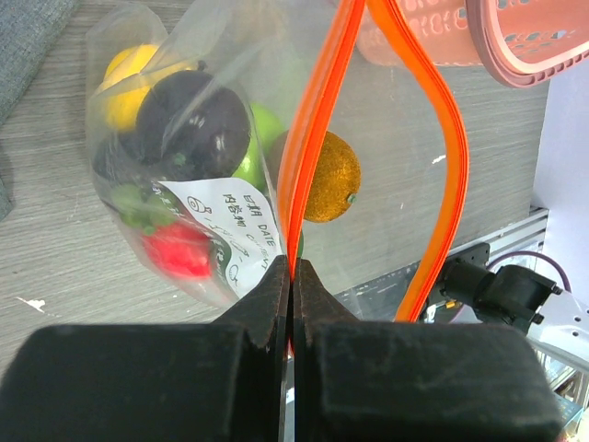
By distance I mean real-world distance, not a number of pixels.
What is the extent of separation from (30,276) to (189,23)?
0.244 m

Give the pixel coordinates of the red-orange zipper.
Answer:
(313,138)

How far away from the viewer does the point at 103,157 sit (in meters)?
0.270

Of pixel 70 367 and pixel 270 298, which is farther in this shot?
pixel 270 298

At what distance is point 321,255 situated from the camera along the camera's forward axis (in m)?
0.445

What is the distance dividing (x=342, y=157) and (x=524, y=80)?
17.8 cm

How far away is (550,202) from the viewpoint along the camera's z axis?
2.389ft

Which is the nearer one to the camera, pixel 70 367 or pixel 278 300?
pixel 70 367

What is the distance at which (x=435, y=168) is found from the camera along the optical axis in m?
0.517

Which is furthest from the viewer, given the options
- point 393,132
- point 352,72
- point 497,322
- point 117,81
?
point 497,322

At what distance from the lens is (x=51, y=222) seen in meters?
0.286

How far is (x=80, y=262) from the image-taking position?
0.305 meters

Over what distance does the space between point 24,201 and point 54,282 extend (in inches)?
2.79

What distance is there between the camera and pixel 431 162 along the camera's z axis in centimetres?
50.8

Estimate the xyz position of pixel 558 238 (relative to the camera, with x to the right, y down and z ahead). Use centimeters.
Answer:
(54.3, 3.3, 73.6)

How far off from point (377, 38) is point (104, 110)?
25.7cm

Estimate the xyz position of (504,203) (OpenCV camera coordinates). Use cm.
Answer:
(37.6, -3.5, 64.1)

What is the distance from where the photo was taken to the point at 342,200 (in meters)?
0.228
